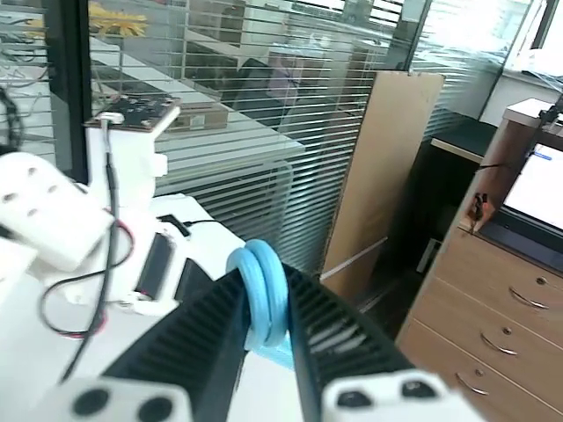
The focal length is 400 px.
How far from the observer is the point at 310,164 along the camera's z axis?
1.133 m

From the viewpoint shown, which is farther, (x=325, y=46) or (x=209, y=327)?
(x=325, y=46)

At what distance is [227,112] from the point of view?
0.867 m

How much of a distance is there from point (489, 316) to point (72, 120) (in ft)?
3.746

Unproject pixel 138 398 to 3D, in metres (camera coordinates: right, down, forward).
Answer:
(-0.026, 0.036, 0.075)

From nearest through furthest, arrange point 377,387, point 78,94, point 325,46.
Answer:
point 377,387
point 78,94
point 325,46

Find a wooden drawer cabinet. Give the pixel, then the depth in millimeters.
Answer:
(492, 325), 1136 millimeters

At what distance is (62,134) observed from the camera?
0.652 metres

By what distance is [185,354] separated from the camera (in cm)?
9.3

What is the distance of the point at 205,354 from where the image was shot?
93 mm

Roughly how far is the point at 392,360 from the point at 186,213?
2.207ft

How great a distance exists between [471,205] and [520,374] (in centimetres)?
49.1

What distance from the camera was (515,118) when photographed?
3.254 feet

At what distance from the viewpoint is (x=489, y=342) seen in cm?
114.6

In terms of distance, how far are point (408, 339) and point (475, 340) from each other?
210mm

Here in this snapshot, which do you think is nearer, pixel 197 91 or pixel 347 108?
pixel 197 91

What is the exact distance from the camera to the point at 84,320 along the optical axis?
19.56 inches

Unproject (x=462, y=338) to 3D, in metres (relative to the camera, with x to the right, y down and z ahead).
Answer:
(0.551, 0.394, 1.195)
